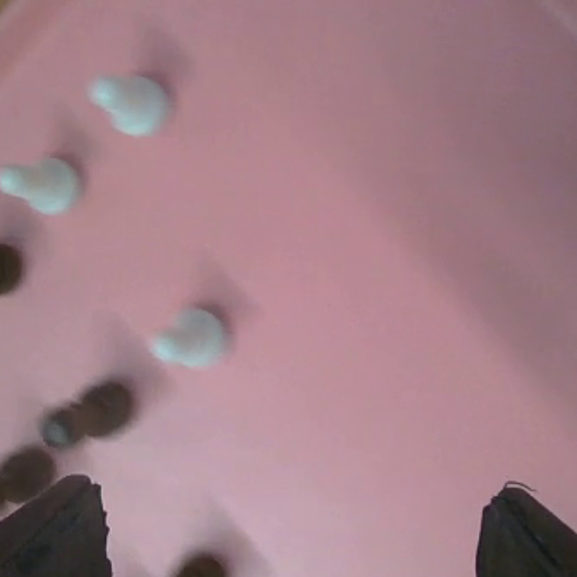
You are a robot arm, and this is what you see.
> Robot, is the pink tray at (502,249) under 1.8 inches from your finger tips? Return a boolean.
False
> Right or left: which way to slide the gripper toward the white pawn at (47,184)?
Easy: left.
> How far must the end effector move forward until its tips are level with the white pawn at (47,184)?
Close to 4.0 inches.
